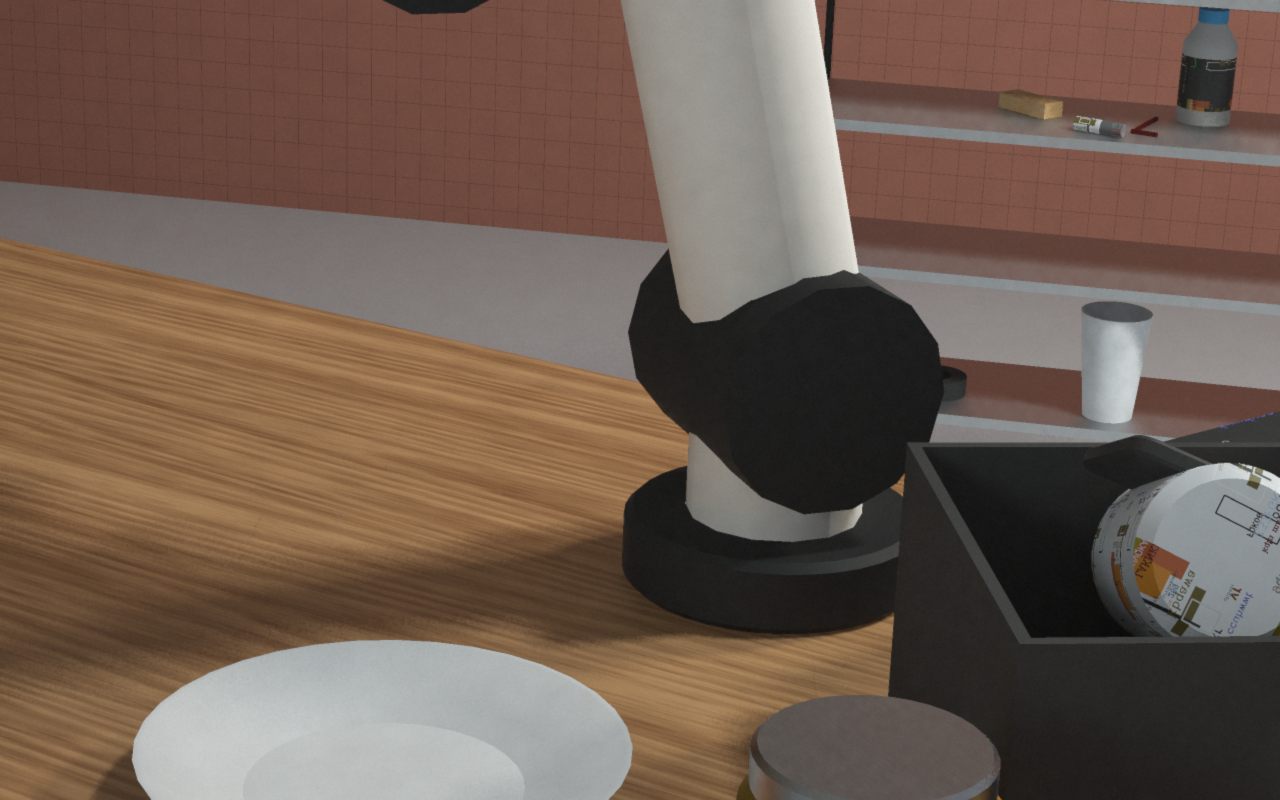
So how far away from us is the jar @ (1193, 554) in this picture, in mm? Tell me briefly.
986 mm from the camera.

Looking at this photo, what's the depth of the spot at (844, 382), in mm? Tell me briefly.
Looks like 1175 mm.

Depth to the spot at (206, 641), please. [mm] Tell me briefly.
Looks like 1170 mm.

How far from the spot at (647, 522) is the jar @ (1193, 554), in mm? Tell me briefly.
They're about 317 mm apart.

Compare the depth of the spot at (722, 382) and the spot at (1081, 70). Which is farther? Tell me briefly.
The spot at (1081, 70), it's more distant.

